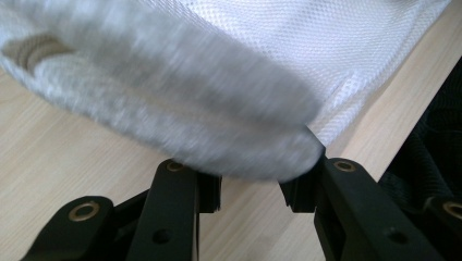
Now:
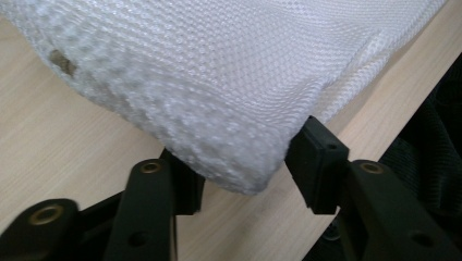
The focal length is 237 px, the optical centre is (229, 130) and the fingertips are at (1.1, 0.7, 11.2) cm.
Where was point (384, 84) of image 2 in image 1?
[366, 121]
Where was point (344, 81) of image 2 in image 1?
[320, 127]
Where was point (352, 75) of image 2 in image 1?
[327, 121]
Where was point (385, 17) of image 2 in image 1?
[359, 58]
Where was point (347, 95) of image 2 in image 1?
[324, 140]
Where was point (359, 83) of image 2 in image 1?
[335, 128]
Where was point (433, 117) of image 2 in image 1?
[420, 151]
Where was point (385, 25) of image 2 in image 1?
[359, 66]
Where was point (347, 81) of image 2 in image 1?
[322, 127]
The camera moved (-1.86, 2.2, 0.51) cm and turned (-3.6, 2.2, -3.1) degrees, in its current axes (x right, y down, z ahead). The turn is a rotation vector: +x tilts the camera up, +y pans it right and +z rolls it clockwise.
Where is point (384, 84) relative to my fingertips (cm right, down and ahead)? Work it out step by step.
In image 1: (366, 121)
Lens distortion: small
With the camera's turn undone = (366, 121) rotated by (3.6, -2.2, 3.1) degrees = (355, 113)
Disparity in x = 355 - 384 = -29 px
Pixels from centre = 355 - 229 = 126 px
Depth = (focal length * move right - pixels from centre * move ahead) / disparity = (237 * (-1.86) - 126 * 0.51) / (-29) = (-440.82 - 64.26) / (-29) = -505.08 / (-29) = 17.4 cm
Right of the camera = (x - centre x) * depth / focal length = (384 - 229) * 17.4 / 237 = 11.4 cm
Down from the camera = (y - centre y) * depth / focal length = (84 - 130) * 17.4 / 237 = -3.4 cm
Offset = (right, down, depth) - fingertips = (11.4, -3.4, 17.4) - (1.1, 0.7, 11.2) = (10.3, -4.1, 6.2) cm
Between the fingers? no
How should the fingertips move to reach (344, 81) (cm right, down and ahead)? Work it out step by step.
In image 1: (320, 127)
Lens distortion: small
With the camera's turn undone = (320, 127) rotated by (3.6, -2.2, 3.1) degrees = (310, 117)
Disparity in y = 117 - 81 = 36 px
Pixels from centre = 117 - 130 = -13 px
Depth = (focal length * move down - pixels from centre * move ahead) / disparity = (237 * 2.2 - (-13) * 0.51) / 36 = (521.4 - (-6.63)) / 36 = 528.03 / 36 = 14.7 cm
Right of the camera = (x - centre x) * depth / focal length = (344 - 229) * 14.7 / 237 = 7.1 cm
Down from the camera = (y - centre y) * depth / focal length = (81 - 130) * 14.7 / 237 = -3.0 cm
Offset = (right, down, depth) - fingertips = (7.1, -3.0, 14.7) - (1.1, 0.7, 11.2) = (6.0, -3.7, 3.5) cm
Between the fingers? no
